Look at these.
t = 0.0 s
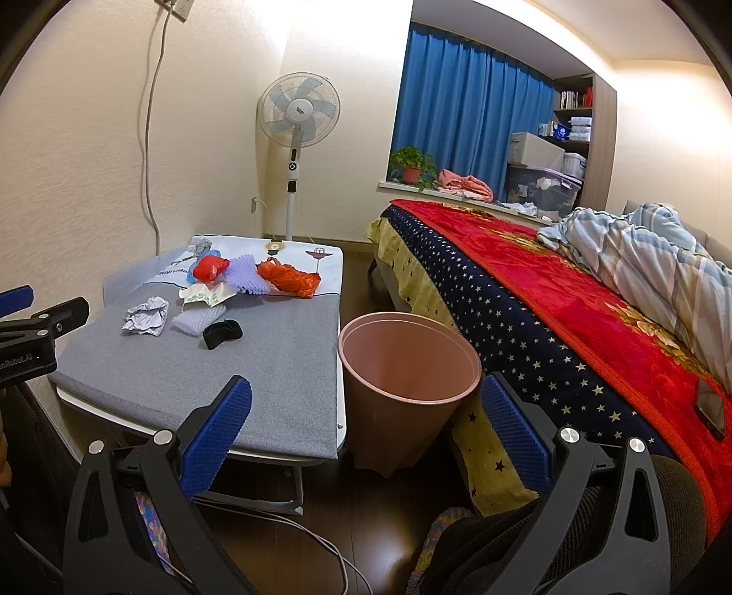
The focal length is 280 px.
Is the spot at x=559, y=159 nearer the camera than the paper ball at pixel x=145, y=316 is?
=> no
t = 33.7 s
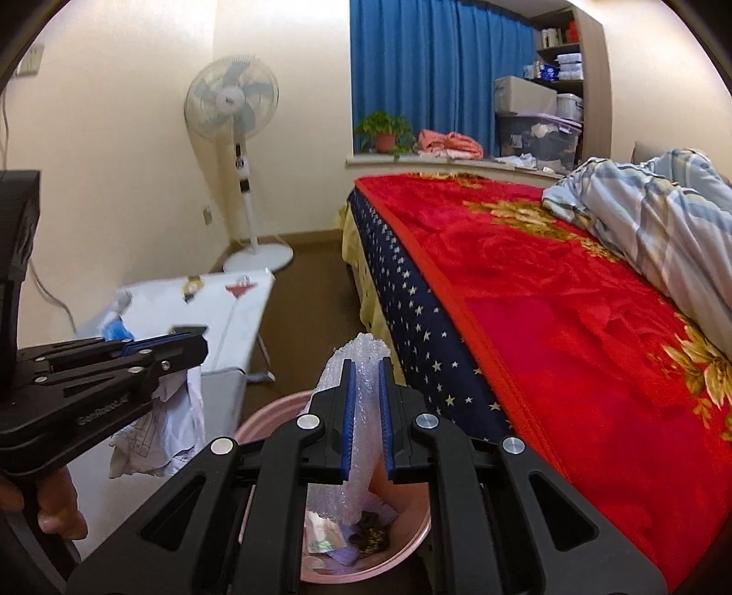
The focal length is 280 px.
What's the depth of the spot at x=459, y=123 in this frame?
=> It's roughly 189.6 centimeters from the lens.
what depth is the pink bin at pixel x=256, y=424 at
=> That's 31.5 centimeters.
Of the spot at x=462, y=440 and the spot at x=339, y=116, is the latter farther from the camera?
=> yes
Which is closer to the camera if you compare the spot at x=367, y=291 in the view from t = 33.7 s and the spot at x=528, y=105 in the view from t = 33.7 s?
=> The nearer one is the spot at x=367, y=291 in the view from t = 33.7 s.
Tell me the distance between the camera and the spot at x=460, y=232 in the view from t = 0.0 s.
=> I'd say 72.8 centimeters.
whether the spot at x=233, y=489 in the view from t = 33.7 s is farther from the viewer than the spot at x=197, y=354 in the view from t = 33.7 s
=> no
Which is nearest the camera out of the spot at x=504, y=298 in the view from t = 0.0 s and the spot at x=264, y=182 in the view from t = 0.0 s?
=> The spot at x=504, y=298 in the view from t = 0.0 s is nearer the lens.
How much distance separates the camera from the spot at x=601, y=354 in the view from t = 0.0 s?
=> The spot at x=601, y=354 in the view from t = 0.0 s sits about 24.8 centimeters away.
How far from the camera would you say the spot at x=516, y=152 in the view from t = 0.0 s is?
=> I'd estimate 209.1 centimeters.
